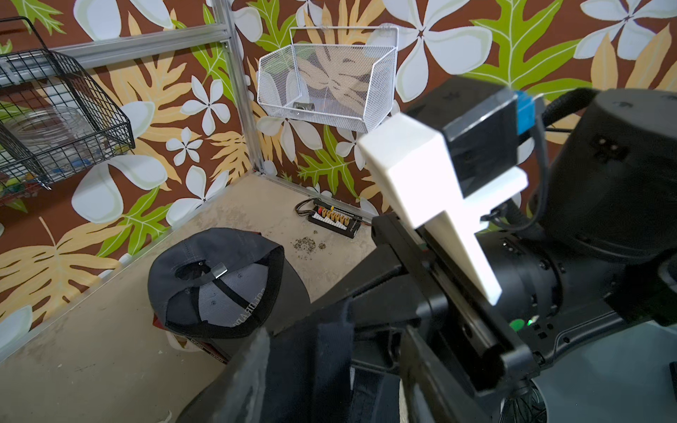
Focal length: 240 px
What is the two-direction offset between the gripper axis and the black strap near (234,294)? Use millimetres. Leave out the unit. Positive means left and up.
[192, -251]
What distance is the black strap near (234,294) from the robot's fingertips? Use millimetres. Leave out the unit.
415
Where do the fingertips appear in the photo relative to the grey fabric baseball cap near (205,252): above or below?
below
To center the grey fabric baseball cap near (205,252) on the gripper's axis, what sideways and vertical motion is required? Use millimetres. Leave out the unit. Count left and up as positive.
[217, -152]
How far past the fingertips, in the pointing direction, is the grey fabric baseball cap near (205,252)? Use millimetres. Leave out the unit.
258
